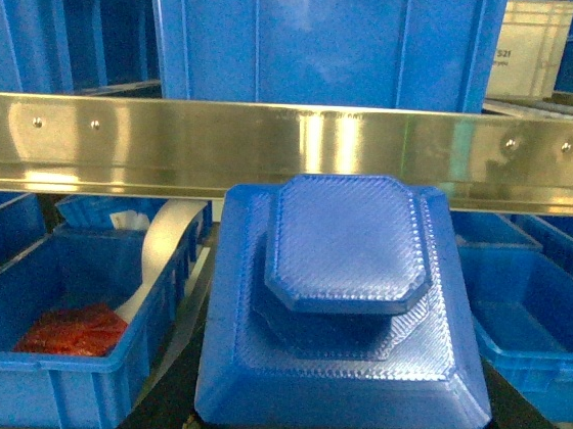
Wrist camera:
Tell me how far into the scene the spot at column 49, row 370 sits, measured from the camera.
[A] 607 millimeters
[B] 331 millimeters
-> [A] 607 millimeters
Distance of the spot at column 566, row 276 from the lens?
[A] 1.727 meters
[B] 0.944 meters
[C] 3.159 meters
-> [B] 0.944 meters
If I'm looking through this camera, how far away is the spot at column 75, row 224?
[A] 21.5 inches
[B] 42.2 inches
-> [B] 42.2 inches
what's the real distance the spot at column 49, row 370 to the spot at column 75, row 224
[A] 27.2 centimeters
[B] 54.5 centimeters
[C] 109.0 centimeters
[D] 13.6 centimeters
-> [B] 54.5 centimeters
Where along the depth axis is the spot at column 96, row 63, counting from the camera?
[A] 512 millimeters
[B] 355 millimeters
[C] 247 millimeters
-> [A] 512 millimeters
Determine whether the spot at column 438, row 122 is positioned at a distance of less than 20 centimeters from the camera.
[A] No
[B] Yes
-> [A] No
